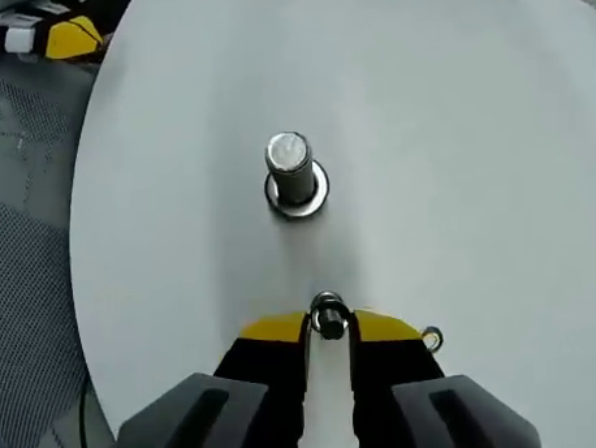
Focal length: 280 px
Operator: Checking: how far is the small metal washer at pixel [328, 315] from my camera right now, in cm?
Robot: I'd estimate 11.8 centimeters.
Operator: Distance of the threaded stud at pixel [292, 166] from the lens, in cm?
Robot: About 10.3 centimeters.
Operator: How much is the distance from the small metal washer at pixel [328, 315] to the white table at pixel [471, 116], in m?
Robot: roughly 0.179 meters
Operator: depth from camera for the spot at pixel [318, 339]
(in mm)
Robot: 153 millimeters or so.
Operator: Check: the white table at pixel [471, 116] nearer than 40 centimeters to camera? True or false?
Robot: True
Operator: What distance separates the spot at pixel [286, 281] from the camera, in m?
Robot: Somewhere near 0.160 meters.
